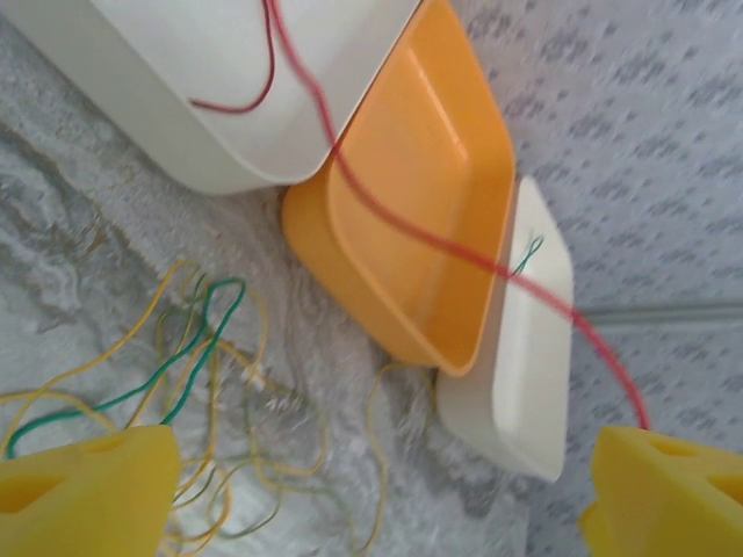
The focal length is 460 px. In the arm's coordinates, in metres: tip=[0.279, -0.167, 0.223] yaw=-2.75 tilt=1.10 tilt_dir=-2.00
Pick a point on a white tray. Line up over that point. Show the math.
White tray: pixel (141, 57)
Where the gripper would land: (18, 408)
Error right in the image ~ 0.000 m
Error up in the image ~ 0.152 m
Image right, in the arm's axes = (cos(yaw), sin(yaw)) = (cos(-2.75), sin(-2.75)) = (-0.924, -0.382)
Image up, in the arm's axes = (-sin(yaw), cos(yaw)) = (0.382, -0.924)
Move = error right * image right + error up * image up = 0.000 * (-0.924, -0.382) + 0.152 * (0.382, -0.924) = (0.058, -0.140) m
New position = tip + move = (0.279, -0.167) + (0.058, -0.140) = (0.337, -0.307) m
Distance to move = sqrt(0.058**2 + (-0.140)**2) = 0.152 m
Lined up before moving (within 0.02 m)? 0.152 >= 0.02, so no
